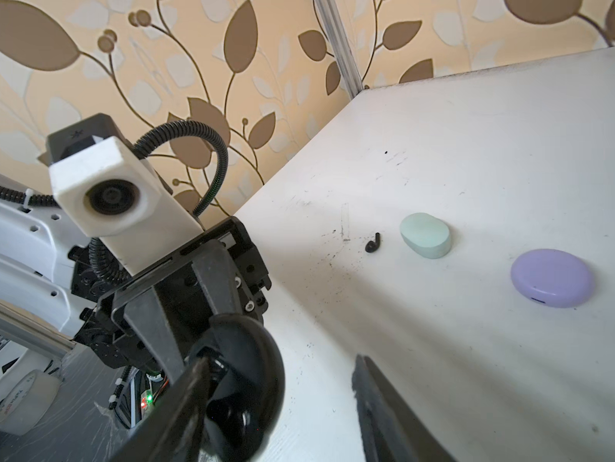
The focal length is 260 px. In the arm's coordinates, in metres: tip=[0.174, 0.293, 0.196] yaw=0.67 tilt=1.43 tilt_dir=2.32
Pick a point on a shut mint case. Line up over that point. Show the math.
Shut mint case: at (424, 235)
Where the gripper would land: (277, 371)
Gap right in the image ≈ 0.104 m
Gap up in the image ≈ 0.186 m
Image right, in the arm's axes = (cos(yaw), sin(yaw)) = (cos(0.67), sin(0.67)) = (0.784, 0.621)
Image up, in the arm's axes = (-sin(yaw), cos(yaw)) = (-0.621, 0.784)
Move = gap right · image right + gap up · image up = 0.104 · (0.784, 0.621) + 0.186 · (-0.621, 0.784) = (-0.034, 0.210) m
New position = tip + move = (0.174, 0.293) + (-0.034, 0.210) = (0.140, 0.503) m
Distance to move = √((-0.034)² + 0.210²) = 0.213 m
Lined up before the move (within 0.02 m)? 0.213 ≥ 0.02, so no
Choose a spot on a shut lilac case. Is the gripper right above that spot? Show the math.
Shut lilac case: at (551, 277)
Where the gripper would land: (277, 371)
Gap right in the image ≈ 0.168 m
Gap up in the image ≈ 0.101 m
Image right, in the arm's axes = (cos(yaw), sin(yaw)) = (cos(0.67), sin(0.67)) = (0.784, 0.621)
Image up, in the arm's axes = (-sin(yaw), cos(yaw)) = (-0.621, 0.784)
Move = gap right · image right + gap up · image up = 0.168 · (0.784, 0.621) + 0.101 · (-0.621, 0.784) = (0.069, 0.184) m
New position = tip + move = (0.174, 0.293) + (0.069, 0.184) = (0.243, 0.477) m
Distance to move = √(0.069² + 0.184²) = 0.197 m
Lined up (within 0.02 m)? 0.197 ≥ 0.02, so no
